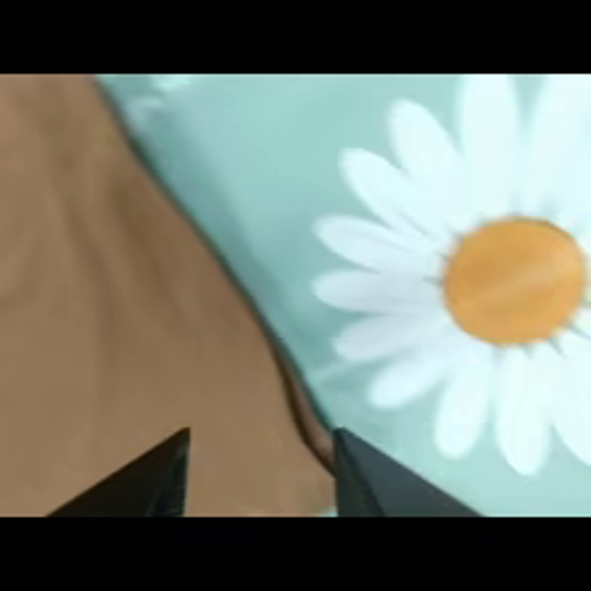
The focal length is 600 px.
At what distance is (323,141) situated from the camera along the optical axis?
19.7 cm

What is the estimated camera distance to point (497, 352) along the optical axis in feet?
0.635

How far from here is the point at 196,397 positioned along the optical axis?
0.275 m

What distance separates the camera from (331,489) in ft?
0.829

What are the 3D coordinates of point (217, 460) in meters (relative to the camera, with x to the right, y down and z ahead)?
(-0.018, 0.062, 0.283)

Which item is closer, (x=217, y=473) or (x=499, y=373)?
(x=499, y=373)

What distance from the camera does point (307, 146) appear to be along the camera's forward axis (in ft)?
0.659

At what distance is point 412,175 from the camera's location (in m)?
0.186

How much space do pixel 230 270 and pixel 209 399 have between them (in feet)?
0.214

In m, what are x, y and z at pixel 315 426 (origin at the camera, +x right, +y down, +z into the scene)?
(0.024, 0.039, 0.244)

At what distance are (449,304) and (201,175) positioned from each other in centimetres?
10.2

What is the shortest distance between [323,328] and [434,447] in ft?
0.192

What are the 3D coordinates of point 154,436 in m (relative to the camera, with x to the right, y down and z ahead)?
(-0.051, 0.054, 0.302)

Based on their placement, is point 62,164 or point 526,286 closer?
point 526,286

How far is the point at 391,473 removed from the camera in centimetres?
15.6

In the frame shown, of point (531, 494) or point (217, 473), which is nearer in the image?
point (531, 494)

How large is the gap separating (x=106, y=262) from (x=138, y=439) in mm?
94

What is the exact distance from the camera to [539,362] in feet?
0.616

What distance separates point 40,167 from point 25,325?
0.091 m

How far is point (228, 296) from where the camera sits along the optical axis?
9.57 inches

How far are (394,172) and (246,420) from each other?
0.413ft
